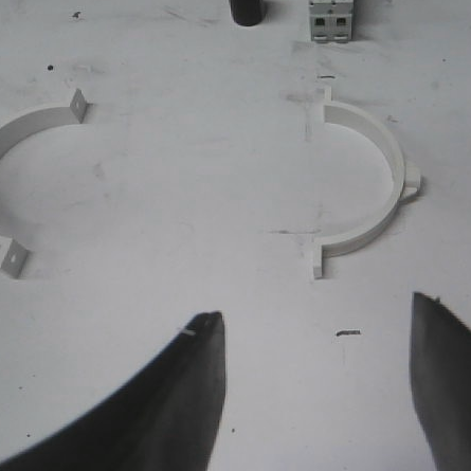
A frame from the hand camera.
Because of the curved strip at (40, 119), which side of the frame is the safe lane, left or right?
right
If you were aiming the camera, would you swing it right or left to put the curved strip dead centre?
left
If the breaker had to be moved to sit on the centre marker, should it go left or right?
left
